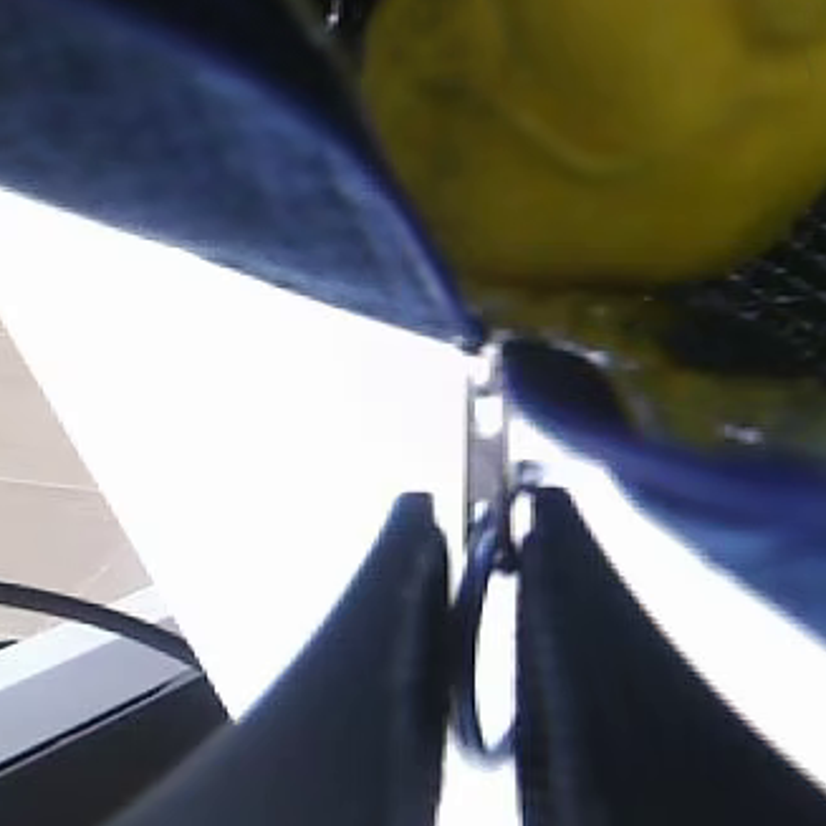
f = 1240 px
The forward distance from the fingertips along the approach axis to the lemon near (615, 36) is 1 inch.
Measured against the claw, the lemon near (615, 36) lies right.
